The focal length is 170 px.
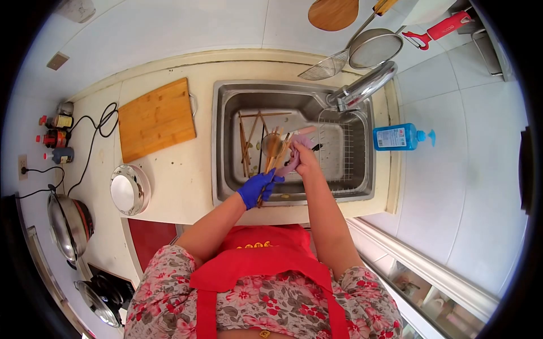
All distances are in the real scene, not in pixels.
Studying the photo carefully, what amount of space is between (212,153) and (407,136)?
2.158 feet

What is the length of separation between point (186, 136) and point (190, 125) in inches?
1.49

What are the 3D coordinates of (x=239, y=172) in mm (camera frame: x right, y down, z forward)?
(-116, 5, 737)

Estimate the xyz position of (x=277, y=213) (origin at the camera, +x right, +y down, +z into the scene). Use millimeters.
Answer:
(35, 142, 584)

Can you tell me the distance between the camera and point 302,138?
0.533 metres

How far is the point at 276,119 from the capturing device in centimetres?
75.6

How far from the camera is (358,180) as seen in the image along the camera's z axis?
0.652 meters

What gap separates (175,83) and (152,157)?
0.272 meters

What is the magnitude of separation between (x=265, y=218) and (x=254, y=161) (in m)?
0.273

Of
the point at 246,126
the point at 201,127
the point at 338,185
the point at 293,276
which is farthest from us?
the point at 246,126

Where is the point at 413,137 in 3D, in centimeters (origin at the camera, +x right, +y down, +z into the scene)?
(49.3, -11.5, 42.2)

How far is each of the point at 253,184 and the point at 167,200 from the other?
0.321m

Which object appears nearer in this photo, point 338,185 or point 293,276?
point 293,276

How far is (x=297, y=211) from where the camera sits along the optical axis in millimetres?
587

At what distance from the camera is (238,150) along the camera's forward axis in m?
0.736

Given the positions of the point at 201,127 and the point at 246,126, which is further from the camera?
the point at 246,126

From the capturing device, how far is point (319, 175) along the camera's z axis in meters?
0.450

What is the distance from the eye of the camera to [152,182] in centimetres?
52.7

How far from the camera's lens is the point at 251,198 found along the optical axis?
0.450 metres

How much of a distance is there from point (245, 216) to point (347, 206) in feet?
1.273

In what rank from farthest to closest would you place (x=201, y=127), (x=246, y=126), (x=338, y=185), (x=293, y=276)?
(x=246, y=126)
(x=338, y=185)
(x=201, y=127)
(x=293, y=276)

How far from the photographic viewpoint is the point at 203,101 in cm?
52.6
